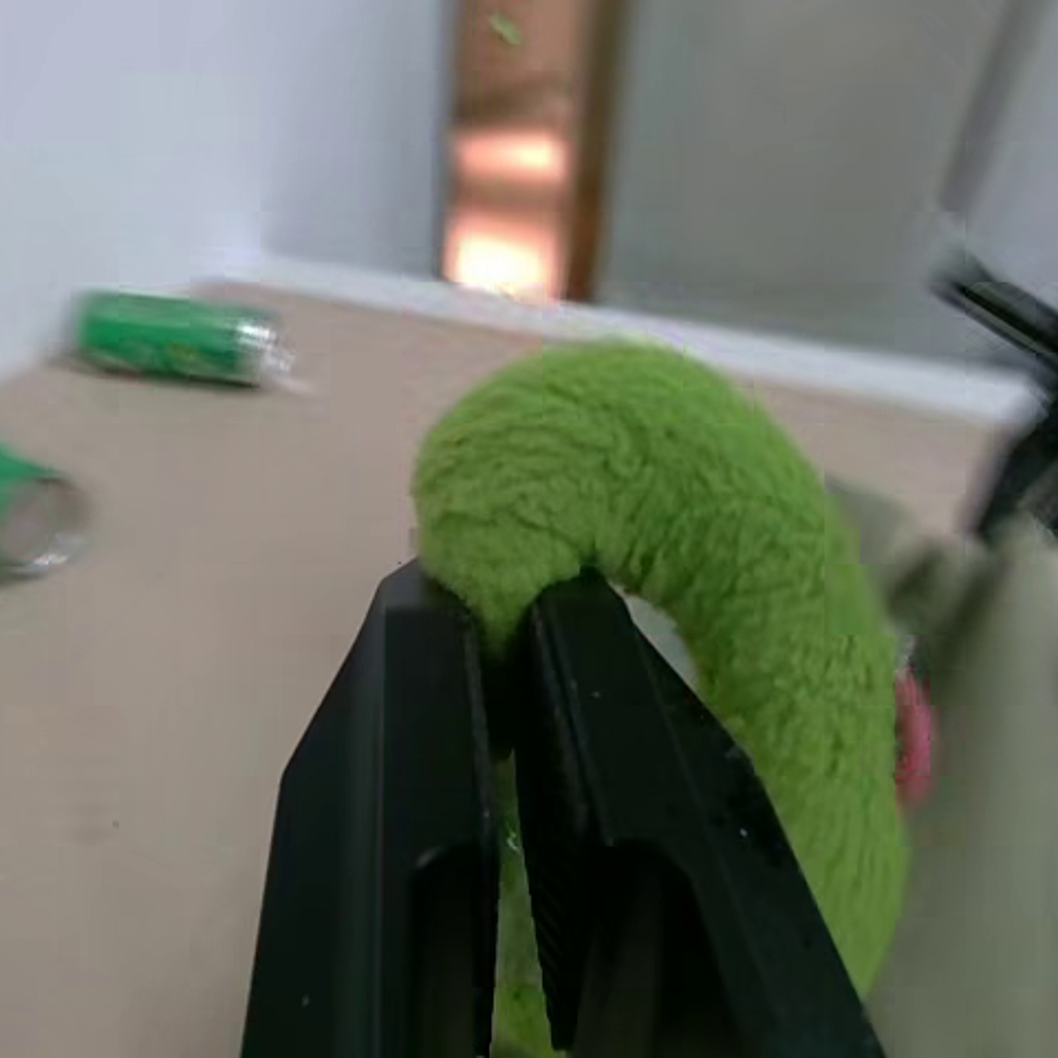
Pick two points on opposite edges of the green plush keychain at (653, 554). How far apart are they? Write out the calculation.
Actual size ≈ 5.7 cm
Endpoints: (476, 388), (891, 777)
Size in pixels = √((891 − 476)² + (777 − 388)²) = 569 px
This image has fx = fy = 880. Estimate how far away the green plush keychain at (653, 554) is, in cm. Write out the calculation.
Depth = focal length × actual size / size in pixels = 880 × 5.7 / 569 = 8.8 cm
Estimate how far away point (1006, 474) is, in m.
0.24
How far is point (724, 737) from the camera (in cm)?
6.6
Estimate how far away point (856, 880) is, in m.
0.08
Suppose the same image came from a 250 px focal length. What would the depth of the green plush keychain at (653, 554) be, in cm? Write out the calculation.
Depth = focal length × actual size / size in pixels = 250 × 5.7 / 569 = 2.5 cm
